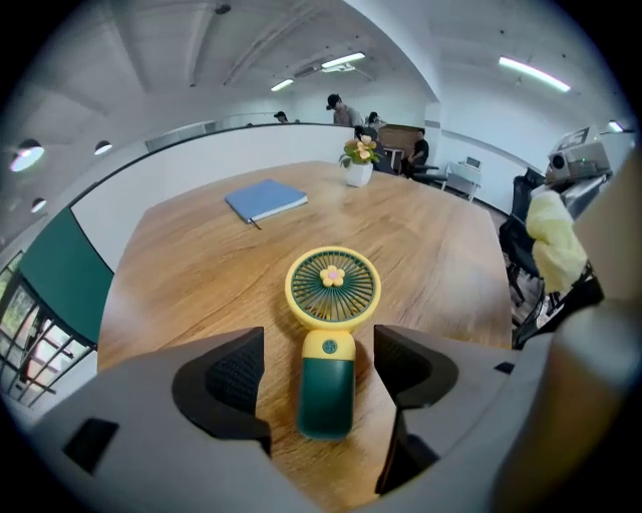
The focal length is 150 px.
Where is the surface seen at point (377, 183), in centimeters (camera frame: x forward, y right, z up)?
(49.1, 20.4, 25.2)

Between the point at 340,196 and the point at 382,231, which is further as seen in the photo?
the point at 340,196

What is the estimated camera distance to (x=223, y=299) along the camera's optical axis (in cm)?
15.0

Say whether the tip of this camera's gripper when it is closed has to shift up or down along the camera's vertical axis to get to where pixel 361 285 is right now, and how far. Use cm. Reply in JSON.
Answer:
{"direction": "up", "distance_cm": 2.9}

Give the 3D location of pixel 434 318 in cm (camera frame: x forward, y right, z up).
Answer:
(13.2, 12.2, -6.7)

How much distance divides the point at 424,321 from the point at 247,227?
300 millimetres

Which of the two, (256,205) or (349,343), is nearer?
(349,343)

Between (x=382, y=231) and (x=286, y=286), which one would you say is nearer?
(x=286, y=286)

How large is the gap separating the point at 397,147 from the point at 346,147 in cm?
446.3

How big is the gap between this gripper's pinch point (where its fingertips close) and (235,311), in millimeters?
101

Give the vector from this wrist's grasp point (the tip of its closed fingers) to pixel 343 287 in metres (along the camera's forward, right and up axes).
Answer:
(0.007, 0.011, 0.028)

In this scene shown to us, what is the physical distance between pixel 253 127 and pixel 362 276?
0.886 m

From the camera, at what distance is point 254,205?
0.317 metres

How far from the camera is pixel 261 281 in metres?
0.172

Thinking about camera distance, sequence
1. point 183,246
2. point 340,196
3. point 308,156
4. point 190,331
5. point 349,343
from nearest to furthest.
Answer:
point 349,343
point 190,331
point 183,246
point 340,196
point 308,156

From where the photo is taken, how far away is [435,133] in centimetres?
274.8

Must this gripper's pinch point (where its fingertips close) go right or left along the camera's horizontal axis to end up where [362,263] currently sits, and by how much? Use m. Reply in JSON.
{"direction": "right", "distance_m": 0.030}

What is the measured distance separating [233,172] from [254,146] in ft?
0.573

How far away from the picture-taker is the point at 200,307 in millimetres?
140

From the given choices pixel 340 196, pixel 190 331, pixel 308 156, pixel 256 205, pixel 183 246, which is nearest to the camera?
pixel 190 331

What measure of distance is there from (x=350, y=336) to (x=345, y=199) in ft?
1.099

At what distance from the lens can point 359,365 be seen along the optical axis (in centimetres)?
10.6

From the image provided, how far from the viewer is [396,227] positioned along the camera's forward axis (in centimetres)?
26.7

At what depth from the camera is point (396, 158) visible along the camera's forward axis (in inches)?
137.14

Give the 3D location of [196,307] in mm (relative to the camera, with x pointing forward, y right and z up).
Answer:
(140, -140, -59)

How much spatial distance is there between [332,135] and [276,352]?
1254 millimetres

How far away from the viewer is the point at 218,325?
0.417ft
